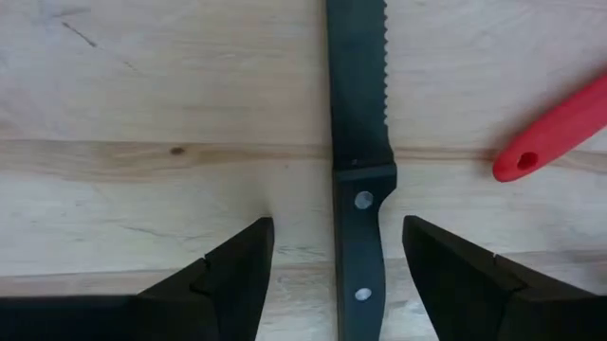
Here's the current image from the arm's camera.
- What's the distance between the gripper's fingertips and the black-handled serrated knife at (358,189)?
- around 22 mm
